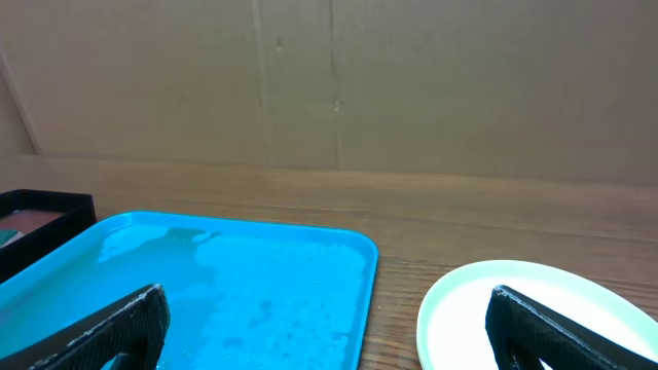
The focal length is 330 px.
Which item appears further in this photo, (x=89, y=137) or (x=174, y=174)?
(x=89, y=137)

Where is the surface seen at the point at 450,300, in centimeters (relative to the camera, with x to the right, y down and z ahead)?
(11.8, 11.0, 31.4)

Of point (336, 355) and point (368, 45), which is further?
point (368, 45)

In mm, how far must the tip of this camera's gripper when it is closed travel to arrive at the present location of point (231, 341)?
248

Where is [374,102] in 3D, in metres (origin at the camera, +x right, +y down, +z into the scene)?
(0.086, -0.143, 0.587)

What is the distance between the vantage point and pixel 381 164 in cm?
62.9

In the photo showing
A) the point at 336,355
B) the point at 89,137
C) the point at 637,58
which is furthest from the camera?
the point at 89,137

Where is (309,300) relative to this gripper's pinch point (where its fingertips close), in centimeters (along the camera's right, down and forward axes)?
(-1.6, 8.5, 24.7)

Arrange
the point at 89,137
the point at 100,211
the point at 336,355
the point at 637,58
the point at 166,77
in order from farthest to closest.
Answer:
the point at 89,137
the point at 166,77
the point at 100,211
the point at 637,58
the point at 336,355

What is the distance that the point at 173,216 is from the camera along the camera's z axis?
0.50 metres

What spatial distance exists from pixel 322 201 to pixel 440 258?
21.1 cm

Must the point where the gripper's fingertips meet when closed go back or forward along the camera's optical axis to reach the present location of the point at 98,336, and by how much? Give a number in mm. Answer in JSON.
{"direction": "back", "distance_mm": 27}

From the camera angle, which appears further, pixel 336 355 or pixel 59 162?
pixel 59 162

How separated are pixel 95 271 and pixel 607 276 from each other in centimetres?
58.2

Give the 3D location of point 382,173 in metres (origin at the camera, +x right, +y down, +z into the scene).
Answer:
(0.106, -0.020, 0.624)

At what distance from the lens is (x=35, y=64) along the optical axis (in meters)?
0.75

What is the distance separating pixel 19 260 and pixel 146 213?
6.05 inches

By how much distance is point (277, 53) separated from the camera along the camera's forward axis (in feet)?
1.96

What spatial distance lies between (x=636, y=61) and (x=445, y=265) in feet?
1.35

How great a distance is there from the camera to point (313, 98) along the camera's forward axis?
0.61 metres

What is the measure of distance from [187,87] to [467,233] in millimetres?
585

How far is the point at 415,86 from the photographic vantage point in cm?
55.8

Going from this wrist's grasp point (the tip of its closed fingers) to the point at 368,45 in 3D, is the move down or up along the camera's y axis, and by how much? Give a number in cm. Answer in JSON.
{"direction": "up", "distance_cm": 26.4}

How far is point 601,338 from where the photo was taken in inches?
2.53

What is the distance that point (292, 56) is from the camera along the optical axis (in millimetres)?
593

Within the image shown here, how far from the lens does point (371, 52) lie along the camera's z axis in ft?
1.82

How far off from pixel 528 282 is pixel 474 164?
0.30 meters
